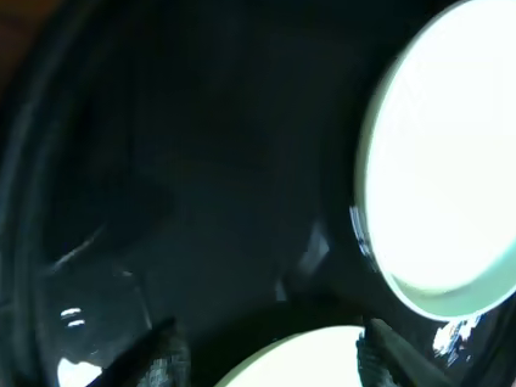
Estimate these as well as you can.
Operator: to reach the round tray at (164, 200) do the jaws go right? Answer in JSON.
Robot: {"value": false}
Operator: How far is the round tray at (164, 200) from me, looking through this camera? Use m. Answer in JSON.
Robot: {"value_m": 0.165}
